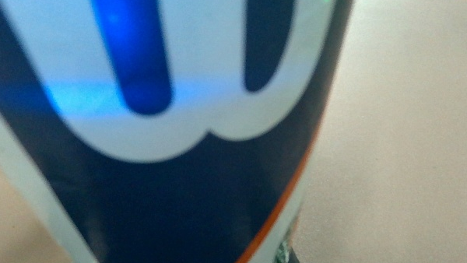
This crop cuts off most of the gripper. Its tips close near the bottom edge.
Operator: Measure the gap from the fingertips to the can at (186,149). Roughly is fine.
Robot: About 13 cm.
